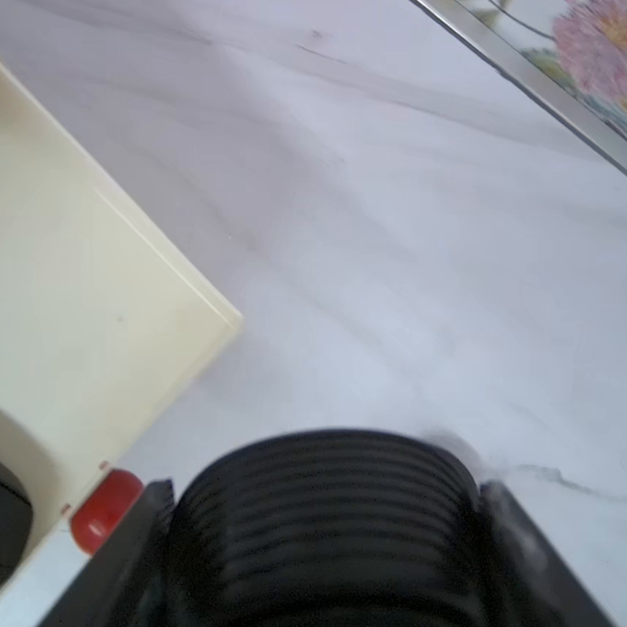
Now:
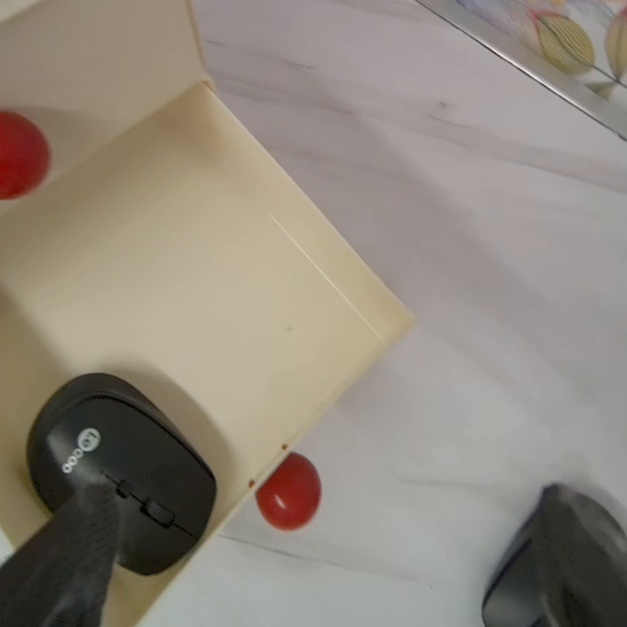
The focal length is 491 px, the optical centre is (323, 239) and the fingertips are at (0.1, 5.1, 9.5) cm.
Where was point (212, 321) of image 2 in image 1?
[21, 319]
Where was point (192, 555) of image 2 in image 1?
[4, 587]
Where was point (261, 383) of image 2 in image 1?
[85, 388]
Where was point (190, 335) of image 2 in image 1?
out of view
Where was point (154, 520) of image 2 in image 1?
out of view
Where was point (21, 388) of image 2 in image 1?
out of view
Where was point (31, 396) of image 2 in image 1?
out of view
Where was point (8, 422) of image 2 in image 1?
out of view
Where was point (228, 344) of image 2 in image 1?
[43, 345]
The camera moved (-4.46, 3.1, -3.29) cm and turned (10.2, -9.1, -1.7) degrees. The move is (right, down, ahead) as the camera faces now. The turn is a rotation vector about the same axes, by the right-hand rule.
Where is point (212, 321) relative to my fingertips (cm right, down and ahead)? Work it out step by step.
Match in image 1: (21, 319)
Lens distortion: small
With the camera's turn undone = (21, 319) rotated by (-10.2, 9.1, 1.7) degrees = (106, 394)
Shift in x = 106 - 212 = -106 px
Pixels from centre = 106 - 323 = -217 px
Depth = (focal length * move right - pixels from centre * move ahead) / shift = (491 * (-4.46) - (-217) * (-3.29)) / (-106) = (-2189.86 - 713.93) / (-106) = -2903.79 / (-106) = 27.4 cm
Right of the camera: about -6.2 cm
Down from the camera: about 4.3 cm
Offset = (right, down, depth) - fingertips = (-6.2, 4.3, 27.4) - (0.1, 5.1, 9.5) = (-6.3, -0.8, 17.9) cm
Between the fingers? no
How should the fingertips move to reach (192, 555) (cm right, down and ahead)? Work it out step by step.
Match in image 1: (4, 587)
Lens distortion: small
With the camera's turn undone = (4, 587) rotated by (-10.2, 9.1, 1.7) degrees = (56, 686)
Shift in x = 56 - 192 = -136 px
Pixels from centre = 56 - 323 = -267 px
Depth = (focal length * move right - pixels from centre * move ahead) / shift = (491 * (-4.46) - (-267) * (-3.29)) / (-136) = (-2189.86 - 878.43) / (-136) = -3068.29 / (-136) = 22.6 cm
Right of the camera: about -6.0 cm
Down from the camera: about 13.6 cm
Offset = (right, down, depth) - fingertips = (-6.0, 13.6, 22.6) - (0.1, 5.1, 9.5) = (-6.1, 8.5, 13.1) cm
Between the fingers? no
